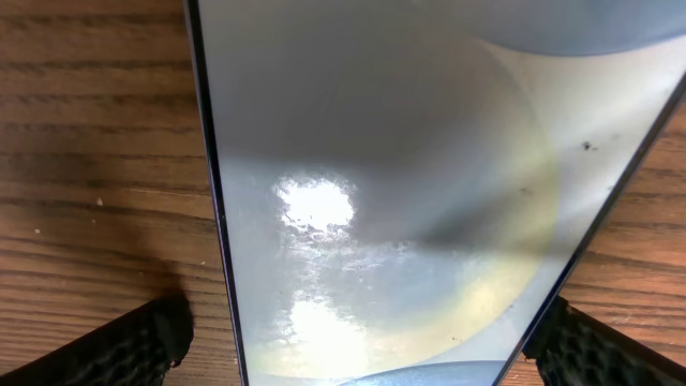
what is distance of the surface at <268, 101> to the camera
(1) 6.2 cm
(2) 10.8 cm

1

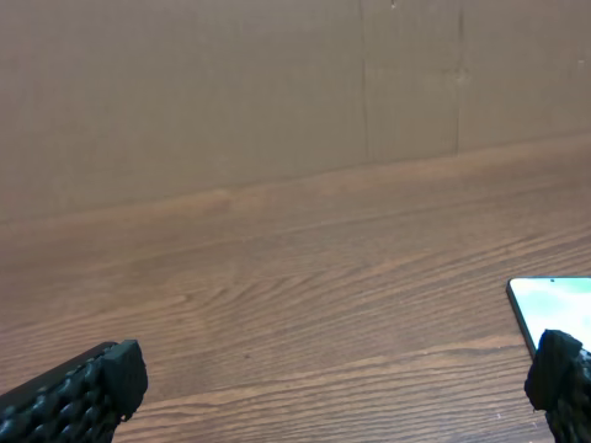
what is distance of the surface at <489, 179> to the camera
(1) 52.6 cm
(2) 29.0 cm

1

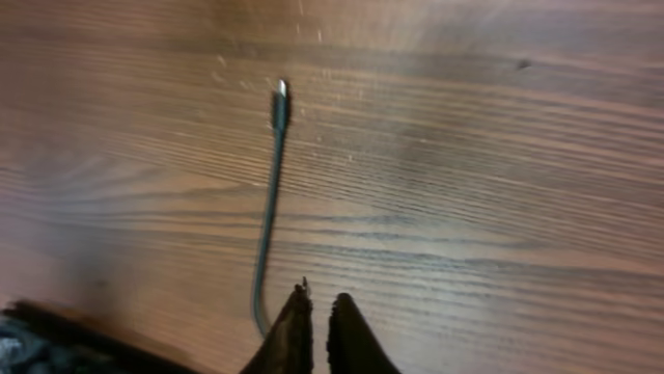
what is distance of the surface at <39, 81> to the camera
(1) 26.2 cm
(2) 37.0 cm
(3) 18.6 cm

1

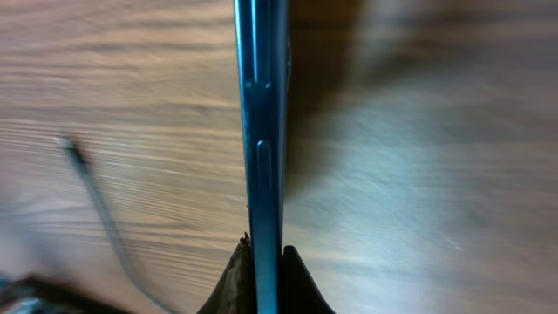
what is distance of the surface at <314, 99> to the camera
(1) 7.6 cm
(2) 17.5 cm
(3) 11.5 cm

3

